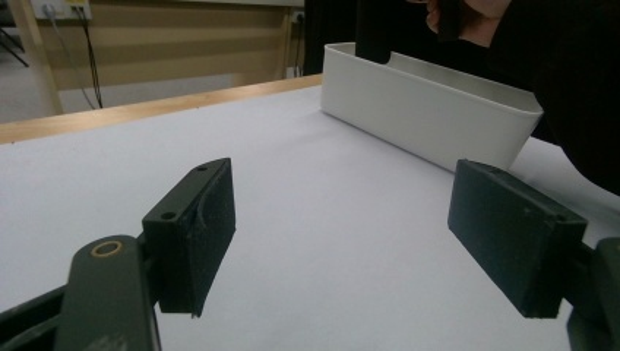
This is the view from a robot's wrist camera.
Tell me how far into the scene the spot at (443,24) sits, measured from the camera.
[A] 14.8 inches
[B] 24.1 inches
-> A
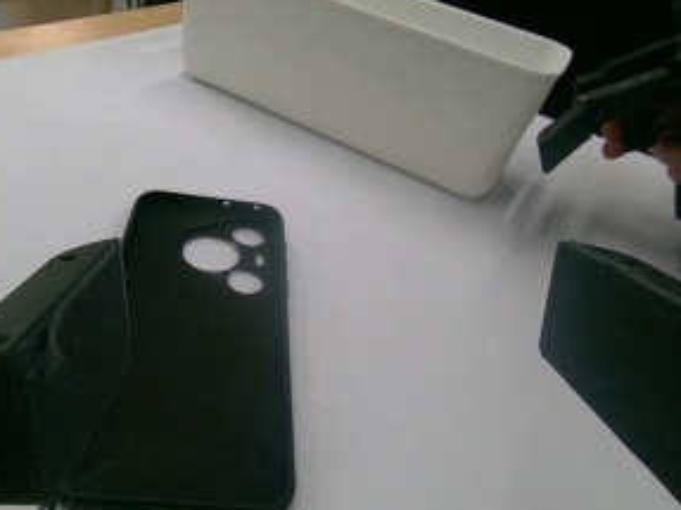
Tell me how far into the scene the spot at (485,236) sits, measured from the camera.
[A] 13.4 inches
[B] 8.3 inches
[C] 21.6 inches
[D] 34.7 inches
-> A
